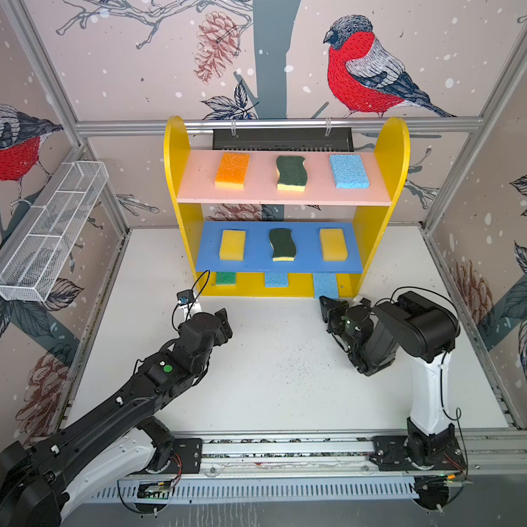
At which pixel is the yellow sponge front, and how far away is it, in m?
(334, 248), 0.950 m
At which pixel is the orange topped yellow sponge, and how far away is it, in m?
(232, 167), 0.768 m
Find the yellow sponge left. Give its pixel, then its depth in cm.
(232, 247), 95.3 cm
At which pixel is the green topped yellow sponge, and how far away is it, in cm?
(223, 278), 104.0 cm
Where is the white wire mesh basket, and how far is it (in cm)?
(34, 267), 72.1 cm
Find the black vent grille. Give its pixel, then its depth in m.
(282, 140), 0.938 m
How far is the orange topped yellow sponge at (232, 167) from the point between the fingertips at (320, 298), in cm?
49.2
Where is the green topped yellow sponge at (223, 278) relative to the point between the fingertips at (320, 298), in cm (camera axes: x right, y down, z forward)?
-30.8, -6.1, 3.7
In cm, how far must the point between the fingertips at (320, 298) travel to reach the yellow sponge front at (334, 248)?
16.9
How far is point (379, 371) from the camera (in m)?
0.777
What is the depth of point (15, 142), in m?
0.753
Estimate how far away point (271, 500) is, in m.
0.694
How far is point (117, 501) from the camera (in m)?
0.698
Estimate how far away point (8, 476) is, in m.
0.404
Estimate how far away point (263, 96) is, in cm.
91.9
